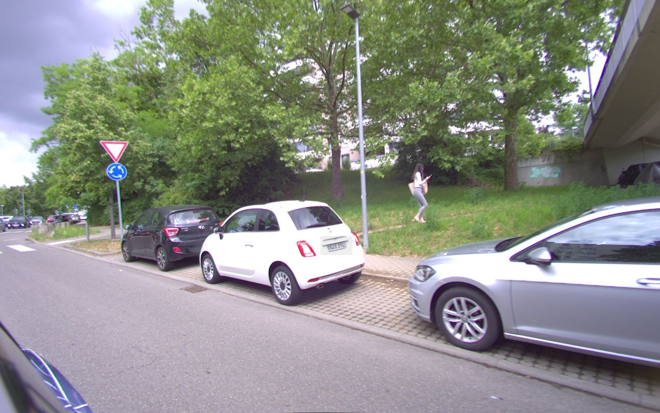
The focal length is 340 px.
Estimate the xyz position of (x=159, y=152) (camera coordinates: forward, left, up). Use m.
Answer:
(20.29, 9.78, 3.03)

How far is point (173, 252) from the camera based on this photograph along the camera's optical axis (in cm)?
776

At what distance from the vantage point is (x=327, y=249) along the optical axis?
16.6 feet

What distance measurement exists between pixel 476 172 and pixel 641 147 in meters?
9.67

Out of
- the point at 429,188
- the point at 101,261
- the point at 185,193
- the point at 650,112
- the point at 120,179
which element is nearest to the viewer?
the point at 101,261

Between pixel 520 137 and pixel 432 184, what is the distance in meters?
56.1

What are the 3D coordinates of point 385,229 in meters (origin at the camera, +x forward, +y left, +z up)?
(9.90, -1.75, -0.68)

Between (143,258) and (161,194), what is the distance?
531 inches

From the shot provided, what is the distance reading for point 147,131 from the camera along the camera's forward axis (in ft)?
73.6

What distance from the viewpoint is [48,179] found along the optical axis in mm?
33522

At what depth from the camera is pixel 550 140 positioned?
26.4m

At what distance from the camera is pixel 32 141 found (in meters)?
34.3

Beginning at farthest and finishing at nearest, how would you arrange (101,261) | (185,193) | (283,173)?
(283,173), (185,193), (101,261)

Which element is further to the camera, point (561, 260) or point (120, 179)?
point (120, 179)

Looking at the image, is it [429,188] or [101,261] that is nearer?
[101,261]

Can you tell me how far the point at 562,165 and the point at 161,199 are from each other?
28.3m

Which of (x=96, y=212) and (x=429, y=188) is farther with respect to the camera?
(x=96, y=212)

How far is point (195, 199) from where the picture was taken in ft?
62.9

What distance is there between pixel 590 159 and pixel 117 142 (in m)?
29.2

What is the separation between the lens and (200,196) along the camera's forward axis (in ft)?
64.9

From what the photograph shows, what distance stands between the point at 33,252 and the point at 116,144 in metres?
5.69

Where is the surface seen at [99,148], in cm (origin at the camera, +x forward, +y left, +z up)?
(1351, 890, 218)

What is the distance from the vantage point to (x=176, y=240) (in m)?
8.00
